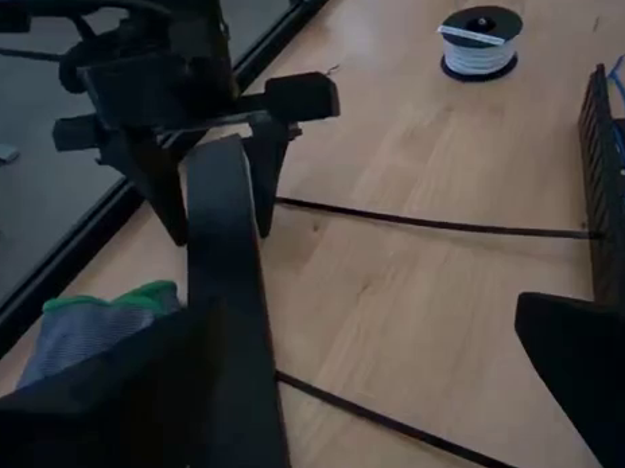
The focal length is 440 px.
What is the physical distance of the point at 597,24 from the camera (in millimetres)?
384

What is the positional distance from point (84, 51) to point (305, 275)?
0.178m

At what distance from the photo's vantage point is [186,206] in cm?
34.8

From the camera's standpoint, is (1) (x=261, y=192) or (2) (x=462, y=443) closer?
(2) (x=462, y=443)

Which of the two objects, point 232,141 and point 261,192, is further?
point 232,141

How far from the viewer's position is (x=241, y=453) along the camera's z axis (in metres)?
0.228

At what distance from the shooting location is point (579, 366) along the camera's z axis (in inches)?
3.11

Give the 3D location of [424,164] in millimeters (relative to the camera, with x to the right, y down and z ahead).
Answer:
(86, -53, 327)

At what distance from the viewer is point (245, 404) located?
24.2cm

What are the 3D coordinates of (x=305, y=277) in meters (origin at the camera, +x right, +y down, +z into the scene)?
(-0.004, 0.029, 0.290)

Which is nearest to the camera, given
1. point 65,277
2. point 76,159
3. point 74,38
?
point 65,277

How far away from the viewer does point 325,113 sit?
263mm

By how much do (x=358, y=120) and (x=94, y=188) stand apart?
171.8 cm

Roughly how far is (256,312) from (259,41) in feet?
1.078

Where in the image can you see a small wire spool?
(481, 42)

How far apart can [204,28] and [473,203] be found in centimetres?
20.0

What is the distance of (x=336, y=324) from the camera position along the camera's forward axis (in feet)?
0.864

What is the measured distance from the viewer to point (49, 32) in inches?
120.70
